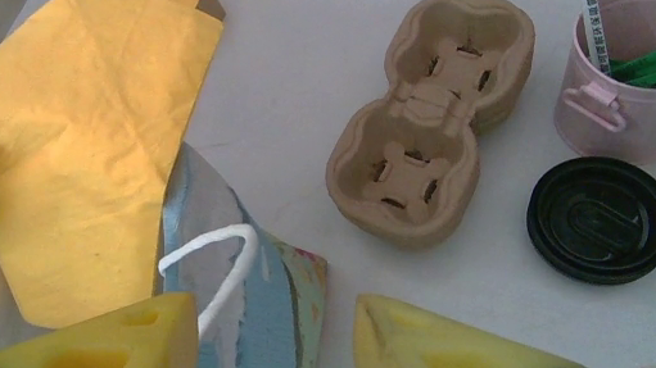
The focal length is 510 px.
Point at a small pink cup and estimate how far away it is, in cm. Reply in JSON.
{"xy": [623, 122], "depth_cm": 34.6}
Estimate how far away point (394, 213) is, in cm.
38.2
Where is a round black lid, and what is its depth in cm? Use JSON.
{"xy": [602, 218], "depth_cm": 37.0}
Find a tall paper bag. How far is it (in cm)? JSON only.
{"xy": [245, 342], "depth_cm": 25.8}
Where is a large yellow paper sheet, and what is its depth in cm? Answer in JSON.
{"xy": [85, 150], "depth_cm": 21.9}
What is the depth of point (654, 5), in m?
0.358
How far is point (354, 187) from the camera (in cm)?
41.7
